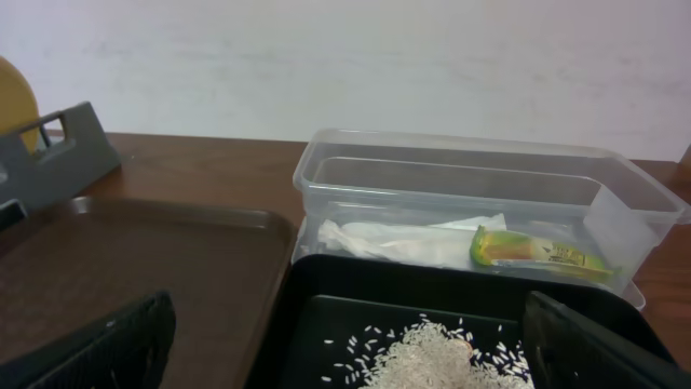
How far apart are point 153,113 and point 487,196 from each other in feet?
1.844

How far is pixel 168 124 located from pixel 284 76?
0.766 ft

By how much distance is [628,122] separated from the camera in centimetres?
57.4

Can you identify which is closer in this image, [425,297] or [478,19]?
[425,297]

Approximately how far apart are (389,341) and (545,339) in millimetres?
210

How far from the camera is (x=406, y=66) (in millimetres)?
551

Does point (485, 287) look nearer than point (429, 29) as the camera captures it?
Yes

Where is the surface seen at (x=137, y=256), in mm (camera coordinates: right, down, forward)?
(-207, 65, 353)

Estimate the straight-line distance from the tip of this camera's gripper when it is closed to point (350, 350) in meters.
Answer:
0.195

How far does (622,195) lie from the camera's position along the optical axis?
332 millimetres

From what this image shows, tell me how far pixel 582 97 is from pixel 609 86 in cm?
4.0

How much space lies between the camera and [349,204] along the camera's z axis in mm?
298

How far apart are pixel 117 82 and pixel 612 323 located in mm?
736

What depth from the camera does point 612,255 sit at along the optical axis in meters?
0.326

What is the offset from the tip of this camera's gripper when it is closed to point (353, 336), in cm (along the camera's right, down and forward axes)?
(0.9, 8.0, 18.6)

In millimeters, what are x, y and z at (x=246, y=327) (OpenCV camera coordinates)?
(-78, 110, 285)

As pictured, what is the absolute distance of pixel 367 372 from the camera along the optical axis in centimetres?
25.4

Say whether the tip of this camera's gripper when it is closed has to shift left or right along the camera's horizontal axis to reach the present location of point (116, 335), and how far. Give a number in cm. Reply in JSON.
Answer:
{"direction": "left", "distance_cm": 4.7}

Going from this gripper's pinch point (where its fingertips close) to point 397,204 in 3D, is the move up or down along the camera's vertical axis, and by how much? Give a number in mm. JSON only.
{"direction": "up", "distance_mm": 25}

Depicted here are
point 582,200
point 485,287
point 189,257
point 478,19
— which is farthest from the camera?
point 478,19

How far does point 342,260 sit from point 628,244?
250mm

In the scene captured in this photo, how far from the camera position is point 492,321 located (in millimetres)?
296

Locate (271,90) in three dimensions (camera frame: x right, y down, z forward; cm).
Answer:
(-11.8, -17.1, 58.3)

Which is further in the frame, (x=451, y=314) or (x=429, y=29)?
(x=429, y=29)

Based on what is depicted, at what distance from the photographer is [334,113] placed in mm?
598

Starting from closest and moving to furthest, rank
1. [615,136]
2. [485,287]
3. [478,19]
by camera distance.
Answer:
[485,287], [478,19], [615,136]

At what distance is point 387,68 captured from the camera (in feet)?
1.819
